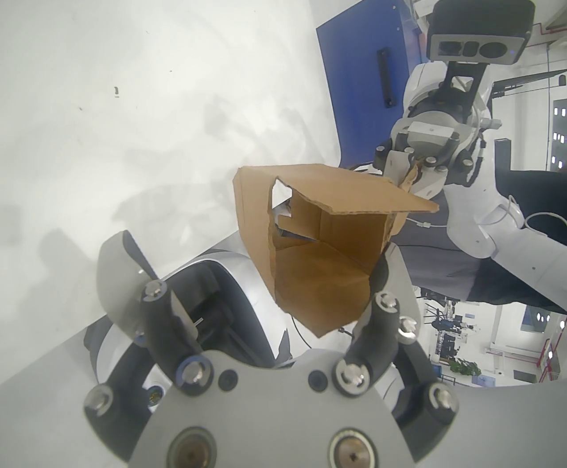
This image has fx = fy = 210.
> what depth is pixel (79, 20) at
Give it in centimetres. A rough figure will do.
Roughly 19 centimetres.
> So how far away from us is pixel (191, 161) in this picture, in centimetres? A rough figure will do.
Roughly 29 centimetres.
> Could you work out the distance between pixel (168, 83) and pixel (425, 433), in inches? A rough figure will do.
Roughly 14 inches.
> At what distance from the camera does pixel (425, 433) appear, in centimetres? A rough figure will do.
Roughly 5 centimetres.
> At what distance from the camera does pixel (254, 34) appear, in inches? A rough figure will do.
Roughly 14 inches.
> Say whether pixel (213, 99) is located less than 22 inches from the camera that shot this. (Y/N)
Y.
